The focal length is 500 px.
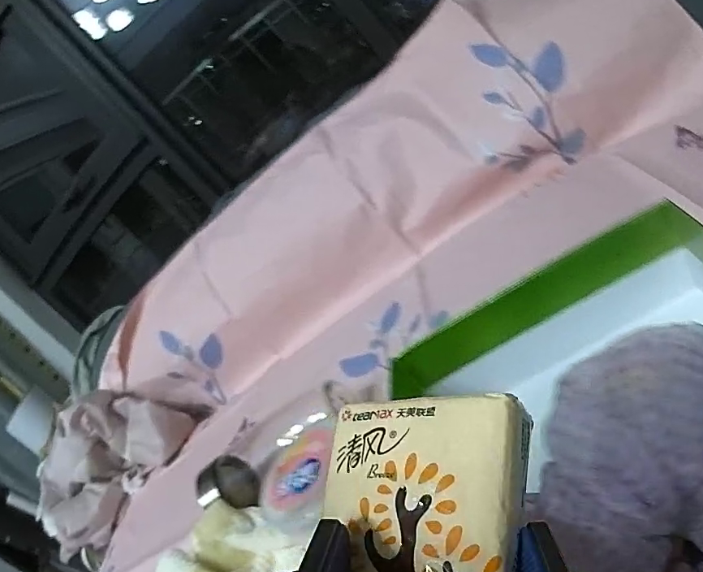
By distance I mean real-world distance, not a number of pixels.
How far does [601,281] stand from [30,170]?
5.018 feet

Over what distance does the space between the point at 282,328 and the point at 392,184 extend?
0.808ft

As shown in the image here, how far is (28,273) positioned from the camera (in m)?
1.39

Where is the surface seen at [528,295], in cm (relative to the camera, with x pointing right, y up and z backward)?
(10.4, -0.3, -28.6)

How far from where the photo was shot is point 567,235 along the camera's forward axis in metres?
0.42

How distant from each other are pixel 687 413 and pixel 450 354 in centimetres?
20.8

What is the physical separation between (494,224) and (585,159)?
132 millimetres

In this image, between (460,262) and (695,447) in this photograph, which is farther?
(460,262)

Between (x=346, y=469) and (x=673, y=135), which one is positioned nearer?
(x=346, y=469)

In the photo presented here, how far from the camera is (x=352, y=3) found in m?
1.10

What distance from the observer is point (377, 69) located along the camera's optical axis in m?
1.23

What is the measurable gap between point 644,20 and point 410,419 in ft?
1.95

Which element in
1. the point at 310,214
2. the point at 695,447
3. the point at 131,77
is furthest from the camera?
the point at 131,77

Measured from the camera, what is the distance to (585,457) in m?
0.12

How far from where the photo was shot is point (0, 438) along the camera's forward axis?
136.4 centimetres

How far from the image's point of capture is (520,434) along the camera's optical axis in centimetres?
11.3

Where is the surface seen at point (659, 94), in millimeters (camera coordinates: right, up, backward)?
(341, 250, -484)

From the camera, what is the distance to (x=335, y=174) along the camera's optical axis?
0.64 m

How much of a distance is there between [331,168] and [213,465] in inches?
15.26

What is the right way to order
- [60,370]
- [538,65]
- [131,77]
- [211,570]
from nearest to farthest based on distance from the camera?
[211,570]
[538,65]
[131,77]
[60,370]

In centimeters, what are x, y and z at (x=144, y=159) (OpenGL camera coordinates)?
(-56.2, 36.5, -126.3)

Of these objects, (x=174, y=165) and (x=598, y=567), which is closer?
(x=598, y=567)

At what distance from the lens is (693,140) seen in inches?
16.08
